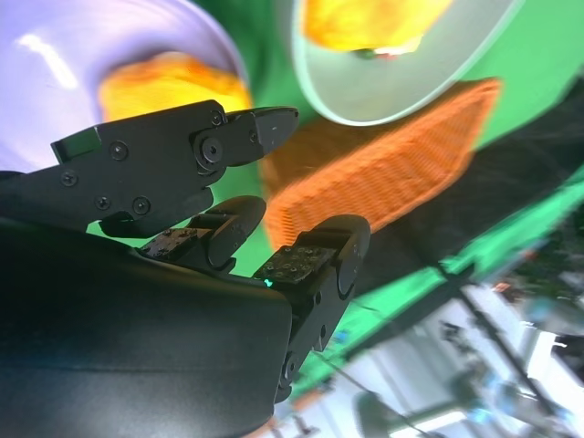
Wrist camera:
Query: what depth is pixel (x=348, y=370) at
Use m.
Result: roughly 1.733 m
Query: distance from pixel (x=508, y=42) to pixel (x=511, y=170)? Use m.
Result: roughly 0.587 m
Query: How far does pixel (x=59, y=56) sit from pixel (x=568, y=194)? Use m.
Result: roughly 1.258 m
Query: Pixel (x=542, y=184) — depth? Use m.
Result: roughly 0.941 m
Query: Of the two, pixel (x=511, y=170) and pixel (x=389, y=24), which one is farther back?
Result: pixel (x=511, y=170)
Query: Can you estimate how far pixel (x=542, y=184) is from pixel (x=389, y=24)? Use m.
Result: roughly 0.892 m
